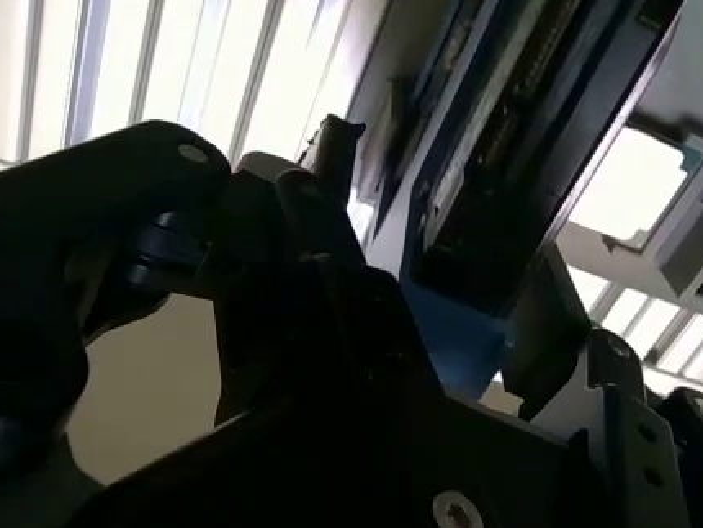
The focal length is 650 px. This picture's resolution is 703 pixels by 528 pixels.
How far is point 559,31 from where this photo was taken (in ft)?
0.28

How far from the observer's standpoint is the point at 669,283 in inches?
10.43

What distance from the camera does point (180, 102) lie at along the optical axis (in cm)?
25.9

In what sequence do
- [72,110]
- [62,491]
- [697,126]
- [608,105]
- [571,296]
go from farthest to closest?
[72,110] → [697,126] → [571,296] → [608,105] → [62,491]

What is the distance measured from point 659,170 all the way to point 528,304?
0.13 metres

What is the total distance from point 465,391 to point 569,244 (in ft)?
0.57

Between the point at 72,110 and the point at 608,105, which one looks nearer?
the point at 608,105

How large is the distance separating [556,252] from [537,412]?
0.04 m

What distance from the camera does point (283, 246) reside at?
4.22 inches

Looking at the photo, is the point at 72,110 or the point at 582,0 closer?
the point at 582,0

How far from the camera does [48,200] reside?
0.284 feet

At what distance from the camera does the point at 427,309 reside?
109 mm

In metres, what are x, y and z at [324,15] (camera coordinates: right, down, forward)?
(-0.010, -0.090, 0.233)

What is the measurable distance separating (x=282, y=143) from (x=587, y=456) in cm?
20.1

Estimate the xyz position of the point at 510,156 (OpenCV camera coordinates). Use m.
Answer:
(0.024, -0.016, 0.095)

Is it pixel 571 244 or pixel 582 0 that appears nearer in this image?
pixel 582 0

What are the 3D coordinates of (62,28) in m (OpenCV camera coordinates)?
(-0.107, -0.088, 0.246)

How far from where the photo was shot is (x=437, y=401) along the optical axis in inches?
3.17

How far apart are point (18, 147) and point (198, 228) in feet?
0.70

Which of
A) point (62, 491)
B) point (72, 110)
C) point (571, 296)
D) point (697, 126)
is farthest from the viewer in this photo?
point (72, 110)

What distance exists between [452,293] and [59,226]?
0.197ft

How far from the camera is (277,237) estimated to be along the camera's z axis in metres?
0.11

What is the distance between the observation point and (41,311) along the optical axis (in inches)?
2.87
